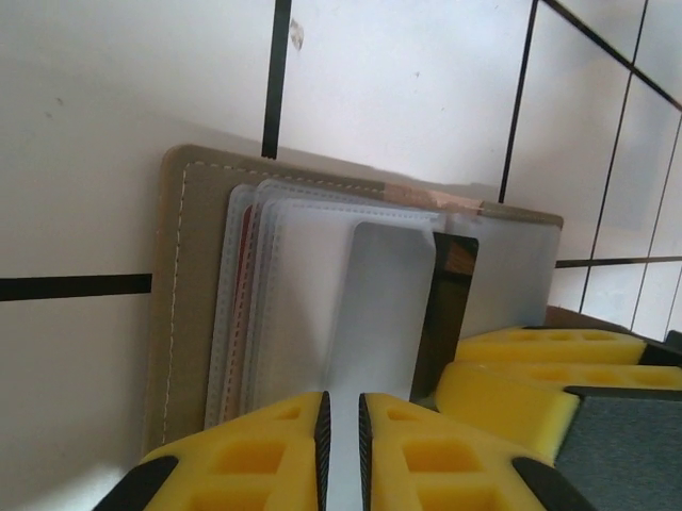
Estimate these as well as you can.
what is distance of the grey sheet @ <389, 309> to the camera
109 millimetres
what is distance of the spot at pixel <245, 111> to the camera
90 millimetres
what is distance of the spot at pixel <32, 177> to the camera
69 millimetres
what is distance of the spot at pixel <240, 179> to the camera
85 millimetres
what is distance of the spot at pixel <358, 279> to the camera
100 millimetres
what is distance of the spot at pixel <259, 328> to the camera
87 millimetres
